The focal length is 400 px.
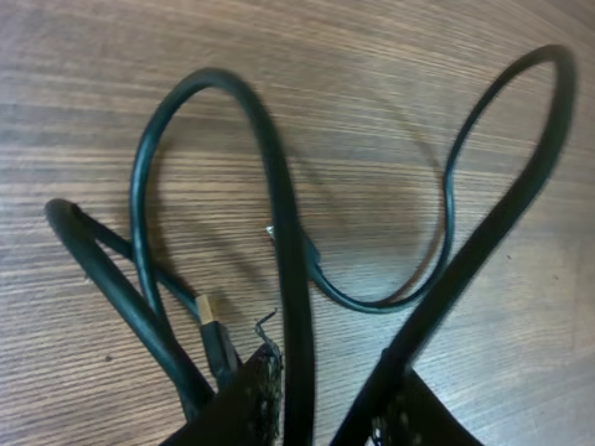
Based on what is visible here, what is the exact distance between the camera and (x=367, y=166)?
20.9cm

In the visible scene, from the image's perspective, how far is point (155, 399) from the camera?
6.58 inches

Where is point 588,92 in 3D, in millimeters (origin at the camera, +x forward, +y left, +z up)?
(302, -235, 106)

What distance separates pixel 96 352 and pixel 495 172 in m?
0.242

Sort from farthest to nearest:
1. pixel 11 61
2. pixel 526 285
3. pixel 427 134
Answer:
pixel 526 285, pixel 427 134, pixel 11 61

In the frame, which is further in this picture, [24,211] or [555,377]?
[555,377]

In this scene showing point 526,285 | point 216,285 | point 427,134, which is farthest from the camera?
point 526,285

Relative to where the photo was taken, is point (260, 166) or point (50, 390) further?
point (260, 166)

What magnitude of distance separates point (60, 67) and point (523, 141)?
0.269 meters

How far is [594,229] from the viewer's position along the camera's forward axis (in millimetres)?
315

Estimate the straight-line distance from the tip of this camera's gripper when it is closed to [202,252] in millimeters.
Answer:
94

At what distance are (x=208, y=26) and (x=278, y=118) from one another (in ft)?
0.152

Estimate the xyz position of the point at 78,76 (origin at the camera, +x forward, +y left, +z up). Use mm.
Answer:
(151, 78, 53)

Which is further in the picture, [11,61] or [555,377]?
[555,377]

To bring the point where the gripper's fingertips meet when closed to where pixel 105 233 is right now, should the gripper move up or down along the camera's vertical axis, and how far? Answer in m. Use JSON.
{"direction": "up", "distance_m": 0.030}

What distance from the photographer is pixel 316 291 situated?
19.8cm

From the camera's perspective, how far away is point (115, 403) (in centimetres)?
16.1

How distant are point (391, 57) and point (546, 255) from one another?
0.629 ft

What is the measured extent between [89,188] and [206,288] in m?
0.058

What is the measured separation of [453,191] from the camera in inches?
9.24

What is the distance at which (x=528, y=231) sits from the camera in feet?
0.897

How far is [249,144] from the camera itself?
0.180m

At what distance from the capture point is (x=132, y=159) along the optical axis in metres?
0.160

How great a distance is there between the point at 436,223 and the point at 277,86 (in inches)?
4.78

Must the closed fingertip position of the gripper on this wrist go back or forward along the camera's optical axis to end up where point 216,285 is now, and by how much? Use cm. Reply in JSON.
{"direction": "forward", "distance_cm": 8.1}

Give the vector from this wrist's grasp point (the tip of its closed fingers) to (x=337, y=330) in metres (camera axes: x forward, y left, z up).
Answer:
(0.110, -0.013, -0.021)

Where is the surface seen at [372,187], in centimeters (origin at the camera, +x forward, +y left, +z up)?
(21.1, -4.0, 1.9)
